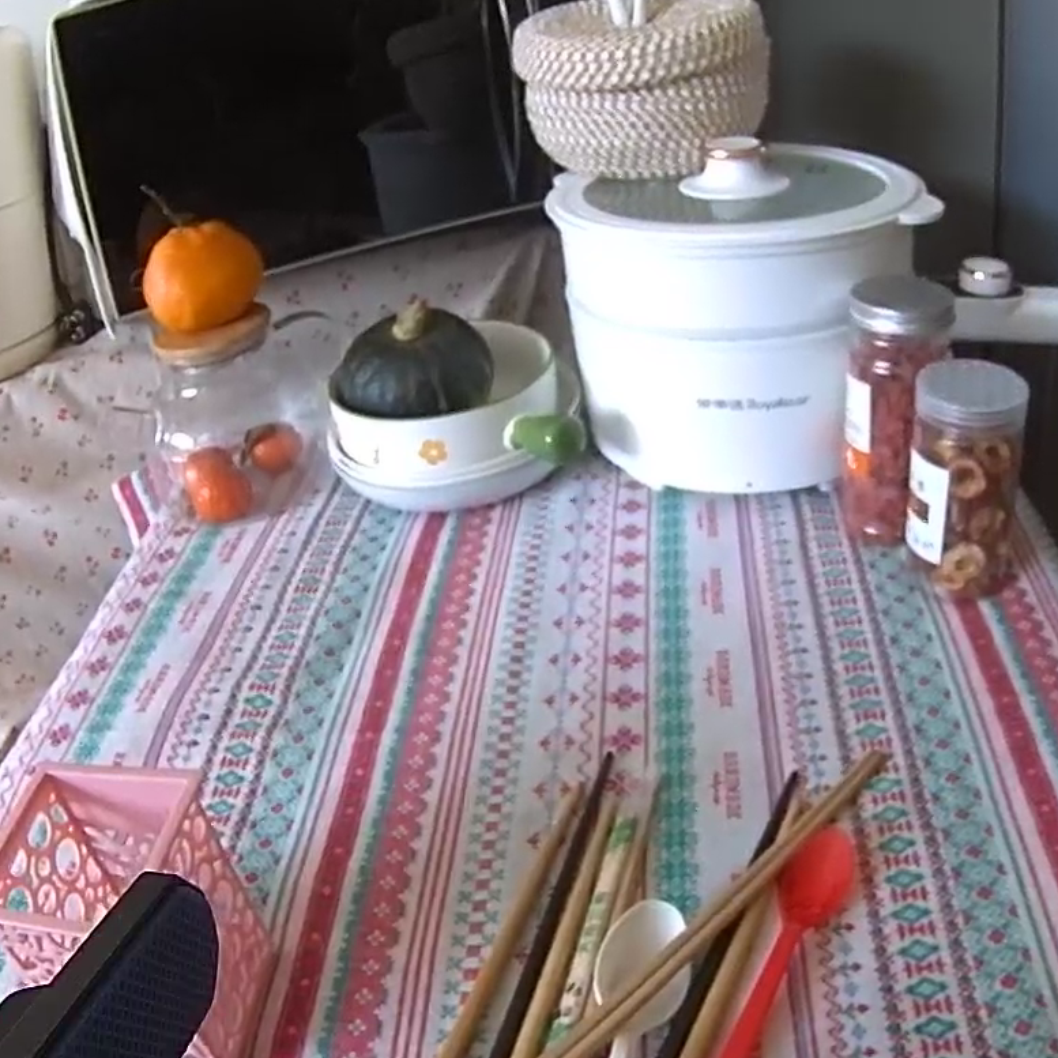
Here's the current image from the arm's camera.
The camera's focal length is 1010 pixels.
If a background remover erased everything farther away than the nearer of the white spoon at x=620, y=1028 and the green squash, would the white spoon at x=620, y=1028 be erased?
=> no
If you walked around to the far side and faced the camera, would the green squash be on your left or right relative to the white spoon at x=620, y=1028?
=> right
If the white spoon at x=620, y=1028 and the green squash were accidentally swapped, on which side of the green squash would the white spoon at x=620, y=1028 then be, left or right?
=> left
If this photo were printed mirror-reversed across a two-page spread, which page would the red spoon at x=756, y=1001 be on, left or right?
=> left
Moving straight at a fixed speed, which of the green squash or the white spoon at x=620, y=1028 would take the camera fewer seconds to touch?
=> the white spoon
